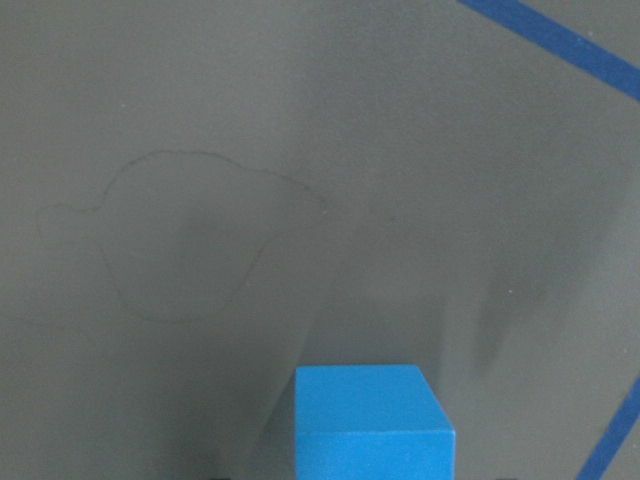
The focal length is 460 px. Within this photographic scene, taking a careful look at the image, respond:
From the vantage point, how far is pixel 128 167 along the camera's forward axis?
170 mm

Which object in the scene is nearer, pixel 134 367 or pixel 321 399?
pixel 321 399

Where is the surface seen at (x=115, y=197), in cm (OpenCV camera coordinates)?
(-7.6, -1.5, 17.1)

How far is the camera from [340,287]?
180 mm

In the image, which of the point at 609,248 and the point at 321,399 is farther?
the point at 609,248

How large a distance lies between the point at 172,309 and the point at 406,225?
96mm

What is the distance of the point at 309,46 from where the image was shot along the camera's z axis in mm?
165

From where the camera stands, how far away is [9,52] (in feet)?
0.53

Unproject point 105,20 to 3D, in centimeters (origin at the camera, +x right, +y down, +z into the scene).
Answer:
(-7.5, -7.6, 16.1)

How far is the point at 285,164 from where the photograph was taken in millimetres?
172

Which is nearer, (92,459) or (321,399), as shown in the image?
(321,399)

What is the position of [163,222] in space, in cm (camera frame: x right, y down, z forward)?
(-5.9, -0.6, 17.4)

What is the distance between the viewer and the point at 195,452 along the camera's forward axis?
0.623 ft

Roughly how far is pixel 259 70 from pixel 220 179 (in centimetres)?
4.2

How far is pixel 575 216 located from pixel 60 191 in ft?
0.64

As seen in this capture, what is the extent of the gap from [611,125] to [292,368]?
0.506 feet

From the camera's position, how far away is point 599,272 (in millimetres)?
183

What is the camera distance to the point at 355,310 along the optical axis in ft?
0.60

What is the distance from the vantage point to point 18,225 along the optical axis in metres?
0.17

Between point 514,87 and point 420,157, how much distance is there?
0.140 feet

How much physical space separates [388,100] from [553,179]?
7.0 cm
